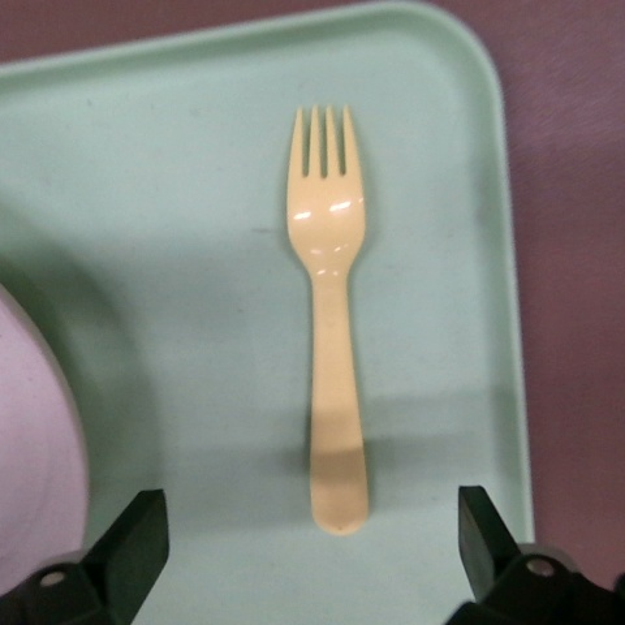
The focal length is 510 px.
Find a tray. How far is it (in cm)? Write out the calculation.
Position in the image: (111, 179)
Endpoints: (49, 340), (516, 304)
Size in pixels = sqrt((516 - 49)**2 + (340 - 304)**2) = 468 px
Real size ~ 16.9 cm
Distance from the camera = focal length * real size / size in pixels = 510 * 16.9 / 468 = 18.4 cm
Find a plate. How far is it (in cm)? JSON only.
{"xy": [7, 456], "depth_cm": 19.1}
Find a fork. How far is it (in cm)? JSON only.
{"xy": [324, 195], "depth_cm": 16.4}
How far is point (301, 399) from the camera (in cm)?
18.9
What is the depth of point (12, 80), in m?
0.16
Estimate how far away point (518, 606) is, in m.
0.09
